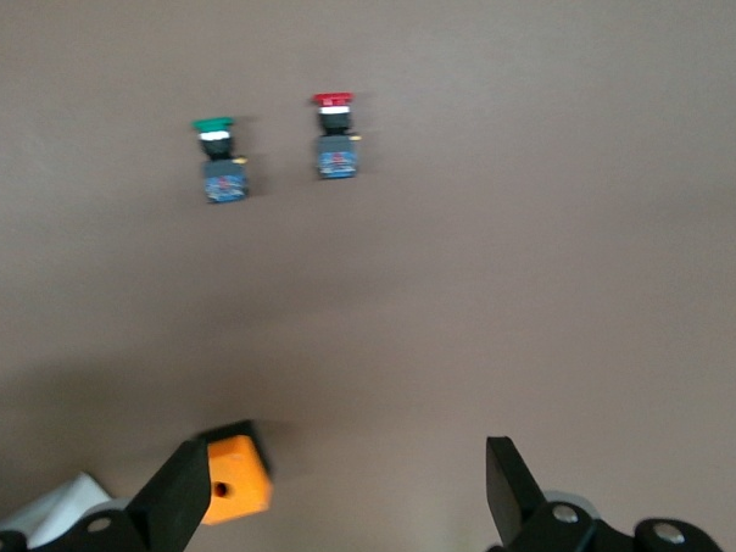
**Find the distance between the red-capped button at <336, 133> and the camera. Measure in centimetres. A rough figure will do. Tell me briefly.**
The z-distance from the camera to the red-capped button at <336, 133> is 45cm.

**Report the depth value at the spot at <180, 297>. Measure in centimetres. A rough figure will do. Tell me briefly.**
Measured from the camera, the spot at <180, 297> is 51cm away.

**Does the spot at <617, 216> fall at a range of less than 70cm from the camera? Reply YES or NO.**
YES

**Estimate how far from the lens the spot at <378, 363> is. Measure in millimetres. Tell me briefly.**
Seen from the camera, the spot at <378, 363> lies at a depth of 540mm.

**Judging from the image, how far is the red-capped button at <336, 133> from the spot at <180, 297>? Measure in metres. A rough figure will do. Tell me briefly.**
The red-capped button at <336, 133> and the spot at <180, 297> are 0.24m apart.

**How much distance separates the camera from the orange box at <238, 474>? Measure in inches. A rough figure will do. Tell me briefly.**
From the lens, the orange box at <238, 474> is about 20in away.

